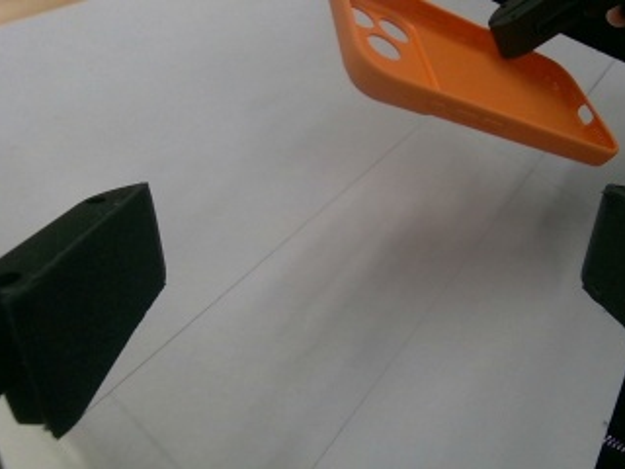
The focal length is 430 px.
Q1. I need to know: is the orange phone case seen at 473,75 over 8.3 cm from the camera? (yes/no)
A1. Yes.

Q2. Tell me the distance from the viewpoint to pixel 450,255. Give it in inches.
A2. 10.5 in.

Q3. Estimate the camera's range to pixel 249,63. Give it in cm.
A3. 36.2 cm.

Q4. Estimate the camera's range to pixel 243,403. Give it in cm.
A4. 20.4 cm.

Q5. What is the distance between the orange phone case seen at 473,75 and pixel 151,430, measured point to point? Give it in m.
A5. 0.227 m.

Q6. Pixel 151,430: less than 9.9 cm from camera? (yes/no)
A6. No.

